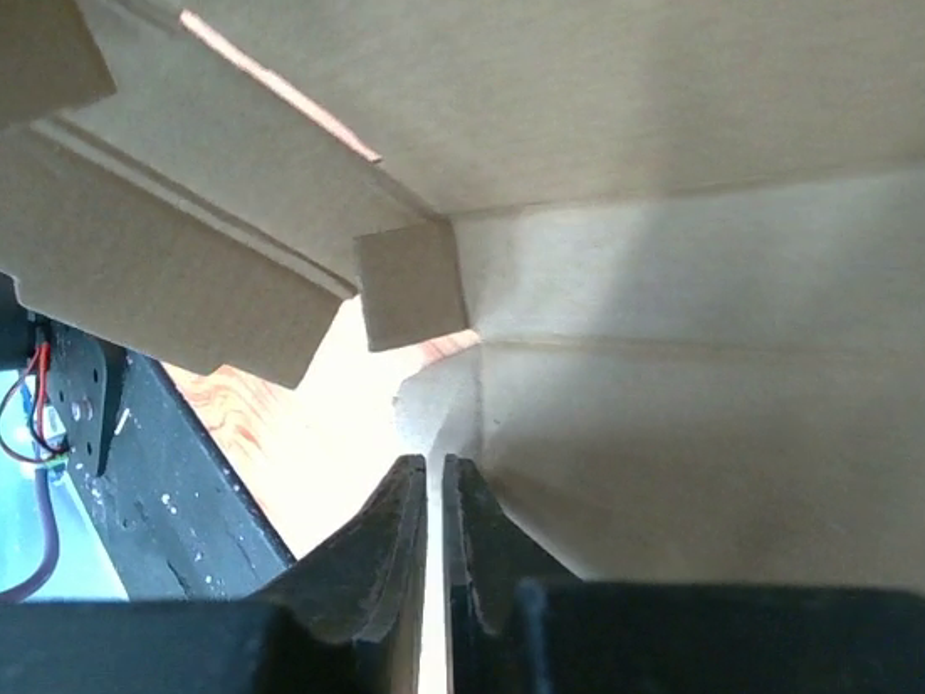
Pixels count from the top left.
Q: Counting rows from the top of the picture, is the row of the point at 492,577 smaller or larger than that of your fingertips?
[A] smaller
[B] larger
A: [B] larger
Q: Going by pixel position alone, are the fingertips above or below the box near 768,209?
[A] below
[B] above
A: [A] below
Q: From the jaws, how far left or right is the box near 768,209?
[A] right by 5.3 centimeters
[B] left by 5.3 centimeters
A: [A] right by 5.3 centimeters
